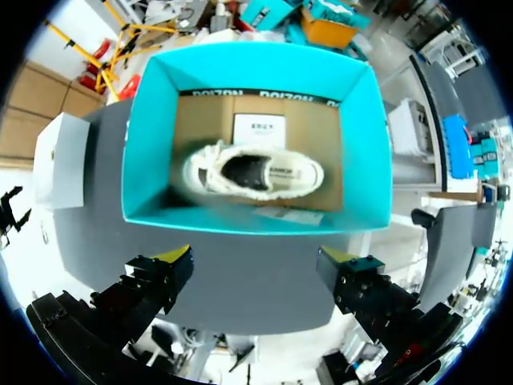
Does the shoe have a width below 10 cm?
Yep.
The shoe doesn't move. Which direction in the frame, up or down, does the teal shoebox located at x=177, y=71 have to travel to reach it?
Down.
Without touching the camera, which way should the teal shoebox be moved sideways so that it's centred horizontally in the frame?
Right.
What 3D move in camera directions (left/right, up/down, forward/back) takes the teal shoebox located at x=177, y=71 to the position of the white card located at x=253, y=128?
15.0 cm right, then 10.4 cm down, then 9.6 cm forward.
